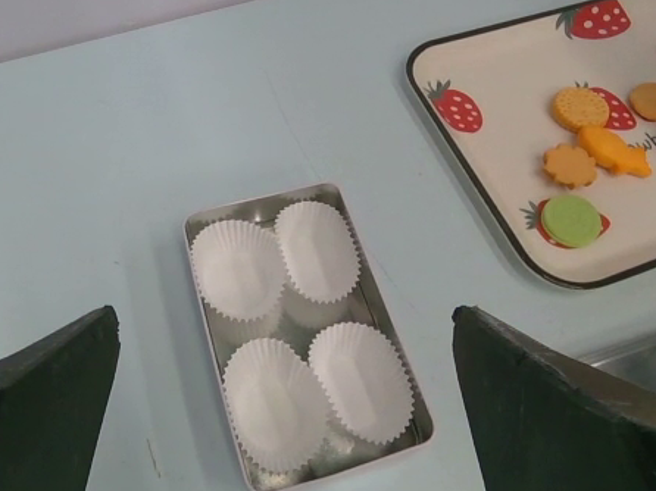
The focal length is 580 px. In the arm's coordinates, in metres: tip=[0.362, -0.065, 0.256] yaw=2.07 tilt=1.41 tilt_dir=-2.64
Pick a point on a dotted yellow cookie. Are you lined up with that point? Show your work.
Dotted yellow cookie: at (577, 108)
Spot straight below the gripper: (287, 472)
Offset right in the image: about 0.250 m
Offset up in the image: about 0.299 m
Image right, in the arm's axes = (cos(yaw), sin(yaw)) = (cos(2.07), sin(2.07)) = (-0.479, 0.878)
Image up, in the arm's axes = (-sin(yaw), cos(yaw)) = (-0.878, -0.479)
Move = offset right * image right + offset up * image up = 0.250 * (-0.479, 0.878) + 0.299 * (-0.878, -0.479) = (-0.382, 0.076) m
New position = tip + move = (0.362, -0.065) + (-0.382, 0.076) = (-0.020, 0.011) m
Length of the move = sqrt((-0.382)^2 + 0.076^2) = 0.389 m
Lined up (within 0.02 m)? 0.389 >= 0.02, so no
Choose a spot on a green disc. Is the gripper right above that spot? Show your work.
Green disc: at (571, 221)
Spot straight below the gripper: (287, 472)
Offset right in the image: about 0.219 m
Offset up in the image: about 0.187 m
Image right, in the arm's axes = (cos(yaw), sin(yaw)) = (cos(2.07), sin(2.07)) = (-0.479, 0.878)
Image up, in the arm's axes = (-sin(yaw), cos(yaw)) = (-0.878, -0.479)
Move = offset right * image right + offset up * image up = 0.219 * (-0.479, 0.878) + 0.187 * (-0.878, -0.479) = (-0.269, 0.103) m
New position = tip + move = (0.362, -0.065) + (-0.269, 0.103) = (0.093, 0.038) m
Length of the move = sqrt((-0.269)^2 + 0.103^2) = 0.288 m
Lined up (within 0.02 m)? 0.288 >= 0.02, so no
